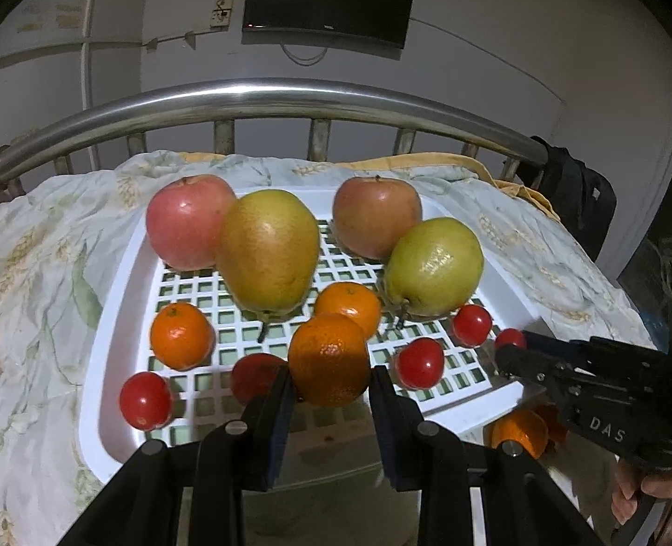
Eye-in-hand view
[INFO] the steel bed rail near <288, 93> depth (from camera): 329 millimetres
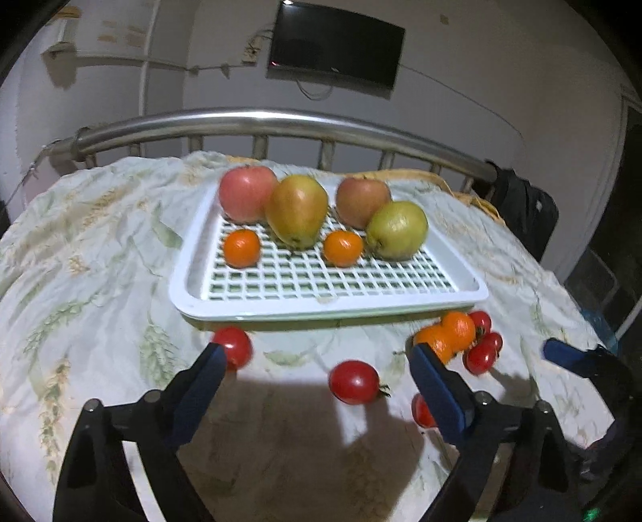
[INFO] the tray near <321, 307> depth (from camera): 171 millimetres
